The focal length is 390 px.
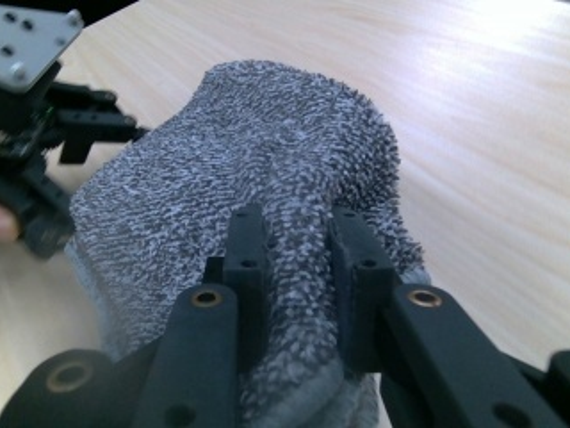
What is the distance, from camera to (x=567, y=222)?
218mm

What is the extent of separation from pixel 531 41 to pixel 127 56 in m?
0.370

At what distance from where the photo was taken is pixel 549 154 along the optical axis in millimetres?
247

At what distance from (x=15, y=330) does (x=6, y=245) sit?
0.073m

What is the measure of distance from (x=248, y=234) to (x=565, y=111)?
276 millimetres

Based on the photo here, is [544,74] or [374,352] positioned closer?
[374,352]

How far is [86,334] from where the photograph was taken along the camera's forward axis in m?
0.211

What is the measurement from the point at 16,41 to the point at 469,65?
0.995 ft

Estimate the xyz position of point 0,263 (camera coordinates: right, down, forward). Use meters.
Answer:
(-0.194, 0.033, 0.250)

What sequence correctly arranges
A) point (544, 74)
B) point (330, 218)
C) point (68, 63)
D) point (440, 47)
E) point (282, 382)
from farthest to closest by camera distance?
point (68, 63), point (440, 47), point (544, 74), point (330, 218), point (282, 382)

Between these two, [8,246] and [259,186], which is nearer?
[259,186]

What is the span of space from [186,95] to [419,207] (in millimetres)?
221

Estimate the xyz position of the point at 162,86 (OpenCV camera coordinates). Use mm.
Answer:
(-113, -118, 351)

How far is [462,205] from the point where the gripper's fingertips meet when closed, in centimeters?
15.7

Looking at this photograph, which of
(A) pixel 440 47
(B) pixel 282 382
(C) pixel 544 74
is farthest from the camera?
(A) pixel 440 47

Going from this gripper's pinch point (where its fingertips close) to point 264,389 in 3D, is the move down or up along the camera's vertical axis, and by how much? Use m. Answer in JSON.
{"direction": "down", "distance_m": 0.026}

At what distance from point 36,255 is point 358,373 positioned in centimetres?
18.1

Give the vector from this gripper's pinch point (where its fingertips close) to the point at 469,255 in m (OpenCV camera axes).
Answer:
(0.097, 0.016, 0.100)

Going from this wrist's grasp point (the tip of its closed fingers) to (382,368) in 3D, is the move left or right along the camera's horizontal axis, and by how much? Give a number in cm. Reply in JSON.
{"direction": "right", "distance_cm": 1.8}

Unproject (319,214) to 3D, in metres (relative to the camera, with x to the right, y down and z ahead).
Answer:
(0.008, 0.000, 0.095)

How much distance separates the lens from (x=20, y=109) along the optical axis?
0.177 meters

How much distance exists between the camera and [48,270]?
24.1 cm

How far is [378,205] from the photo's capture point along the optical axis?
0.423ft

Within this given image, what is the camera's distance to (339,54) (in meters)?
0.342

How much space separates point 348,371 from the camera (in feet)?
0.261

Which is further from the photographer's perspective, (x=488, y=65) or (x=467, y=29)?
(x=467, y=29)

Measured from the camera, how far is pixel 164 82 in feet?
1.164
